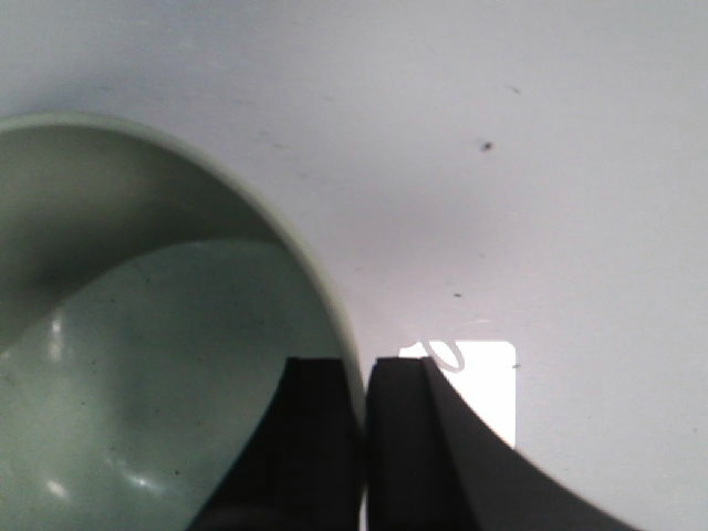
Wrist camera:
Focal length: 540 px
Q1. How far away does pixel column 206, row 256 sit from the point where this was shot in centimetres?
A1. 18.0 cm

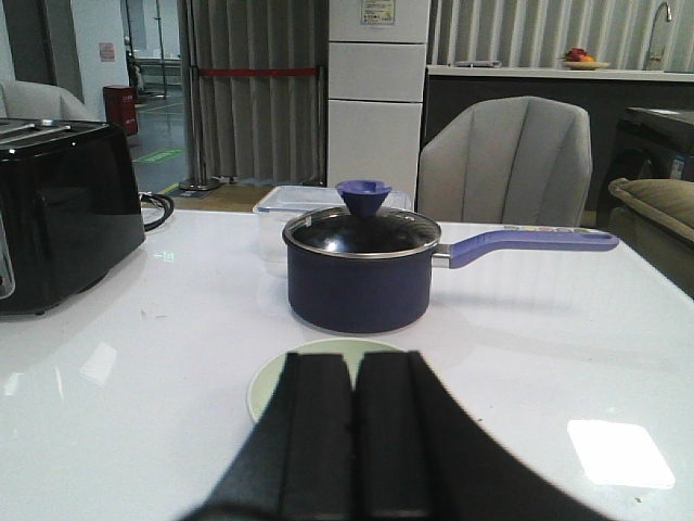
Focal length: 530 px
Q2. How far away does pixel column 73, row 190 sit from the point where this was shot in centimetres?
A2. 58.3 cm

